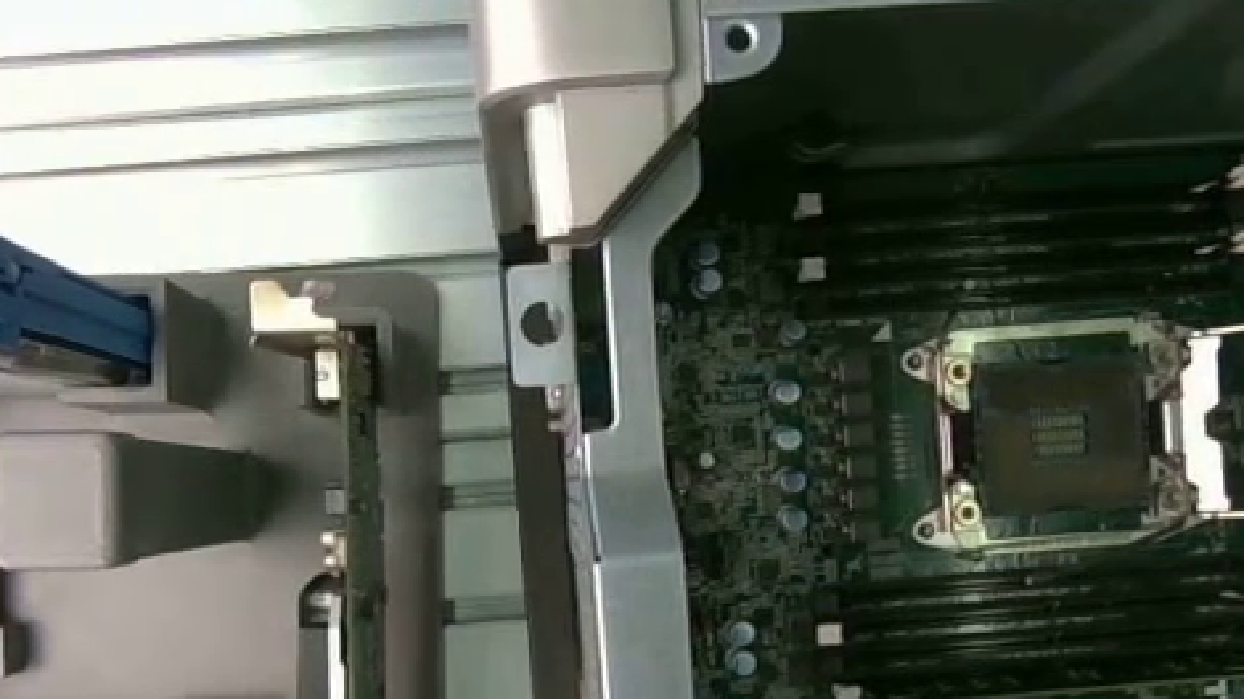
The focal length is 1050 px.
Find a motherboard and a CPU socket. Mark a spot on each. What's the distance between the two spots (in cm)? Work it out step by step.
Motherboard: pixel (1041, 464), depth ≈ 34.4 cm
CPU socket: pixel (1046, 409), depth ≈ 34.4 cm
Gap in the image plane ≈ 1.9 cm
Depth gap = 34.4 − 34.4 = 0.0 cm
Straight-line distance = √(gap in the image plane² + depth gap²) = √(1.9² + 0.0²) = 1.9 cm
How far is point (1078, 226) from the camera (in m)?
0.342
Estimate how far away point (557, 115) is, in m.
0.197
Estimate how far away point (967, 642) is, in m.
0.344
